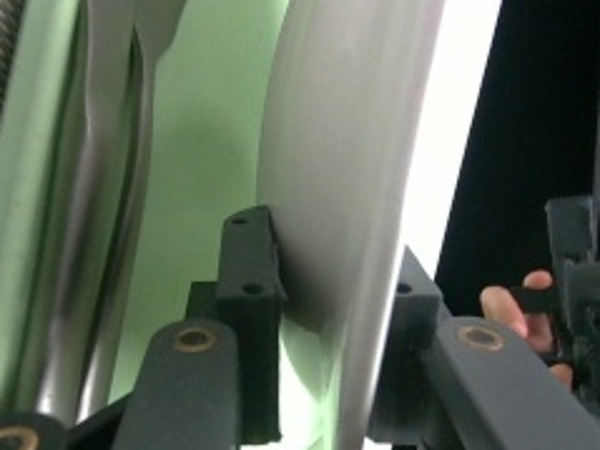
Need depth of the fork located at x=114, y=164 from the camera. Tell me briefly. The range from the camera to the fork located at x=114, y=164 is 0.108 m.
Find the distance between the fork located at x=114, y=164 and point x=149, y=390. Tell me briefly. The direct distance between the fork located at x=114, y=164 and point x=149, y=390 works out to 0.060 m.
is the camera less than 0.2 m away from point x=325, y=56 Yes
